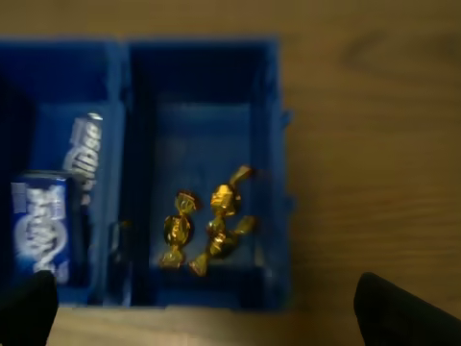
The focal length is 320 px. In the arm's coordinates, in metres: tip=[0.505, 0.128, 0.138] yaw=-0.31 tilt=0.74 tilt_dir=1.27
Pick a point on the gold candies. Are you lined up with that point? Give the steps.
Gold candies: at (222, 240)
Going straight down, the gripper lands at: (210, 261)
Gap right in the picture ≈ 0.010 m
Gap up in the picture ≈ 0.016 m
Picture right, in the arm's axes = (cos(yaw), sin(yaw)) = (cos(-0.31), sin(-0.31)) = (0.952, -0.305)
Picture up, in the arm's axes = (-sin(yaw), cos(yaw)) = (0.305, 0.952)
Move = gap right * picture right + gap up * picture up = 0.010 * (0.952, -0.305) + 0.016 * (0.305, 0.952) = (0.014, 0.012) m
Target = tip + move = (0.505, 0.128) + (0.014, 0.012) = (0.519, 0.140) m
Distance to move = sqrt(0.014^2 + 0.012^2) = 0.018 m
Lined up (within 0.02 m)? 0.018 < 0.02, so yes
